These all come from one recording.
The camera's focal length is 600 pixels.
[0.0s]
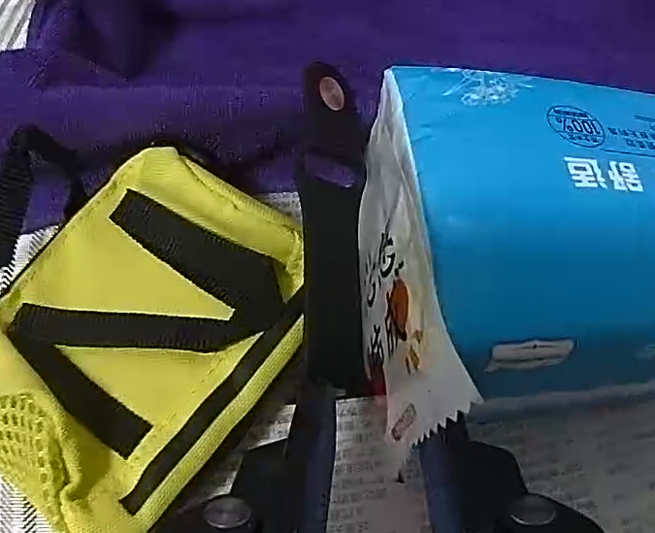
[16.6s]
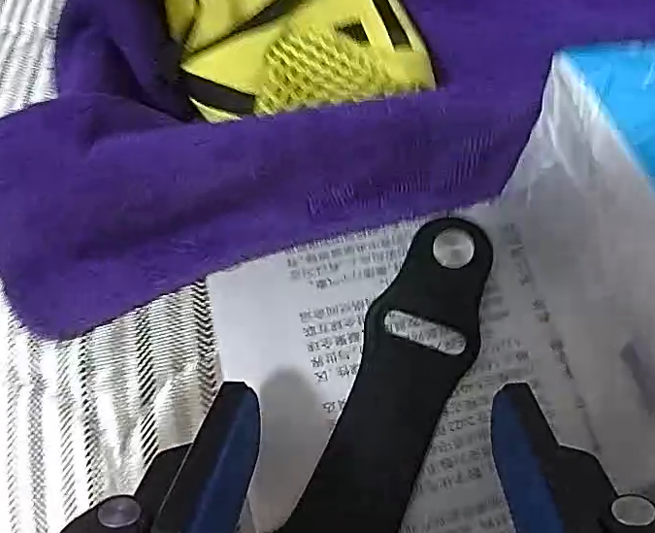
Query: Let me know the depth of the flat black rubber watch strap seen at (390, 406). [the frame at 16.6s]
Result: 13.3 cm.
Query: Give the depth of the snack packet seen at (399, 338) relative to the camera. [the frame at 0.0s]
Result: I'd say 13.3 cm.
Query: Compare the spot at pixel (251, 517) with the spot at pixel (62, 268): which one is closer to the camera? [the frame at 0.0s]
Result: It looks like the spot at pixel (251, 517) is nearer.
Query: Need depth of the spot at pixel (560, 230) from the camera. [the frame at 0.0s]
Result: Depth: 12.4 cm.
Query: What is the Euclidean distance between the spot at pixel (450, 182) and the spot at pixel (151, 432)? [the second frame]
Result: Approximately 9.7 cm.
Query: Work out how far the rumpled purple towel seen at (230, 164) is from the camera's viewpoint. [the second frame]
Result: That's 13.0 cm.
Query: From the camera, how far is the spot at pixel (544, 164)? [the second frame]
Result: Somewhere near 13.2 cm.
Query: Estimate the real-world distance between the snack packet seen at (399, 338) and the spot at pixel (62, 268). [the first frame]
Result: Roughly 9.3 cm in a straight line.
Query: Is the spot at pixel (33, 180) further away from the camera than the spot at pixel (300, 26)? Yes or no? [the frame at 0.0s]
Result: No
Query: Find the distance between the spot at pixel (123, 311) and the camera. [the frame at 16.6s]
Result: The depth is 14.8 cm.
